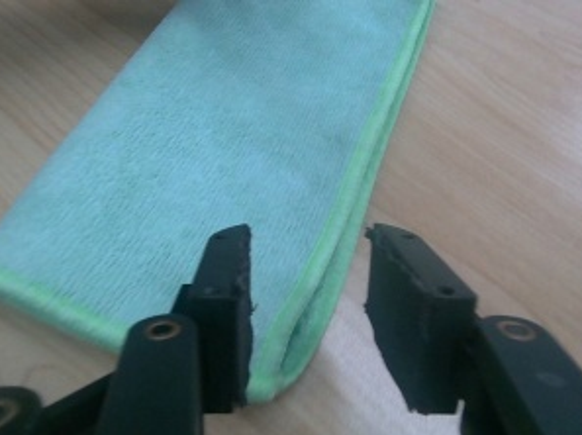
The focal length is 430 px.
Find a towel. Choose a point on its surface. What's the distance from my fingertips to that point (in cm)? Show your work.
Where the fingertips would meet: pixel (307, 259), depth ≈ 11.2 cm
Towel: pixel (232, 132), depth ≈ 19.2 cm
Forward = object depth − fingertip depth = 19.2 − 11.2 = 8.0 cm
Right of the fingertips ≈ -2.7 cm
Down from the fingertips ≈ -5.3 cm
Total distance = √(forward² + right² + down²) = √(8.0² + (-2.7)² + (-5.3)²) = 10.0 cm
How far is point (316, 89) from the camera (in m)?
0.20
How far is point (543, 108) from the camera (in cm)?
20.1
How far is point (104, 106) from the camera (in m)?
0.19
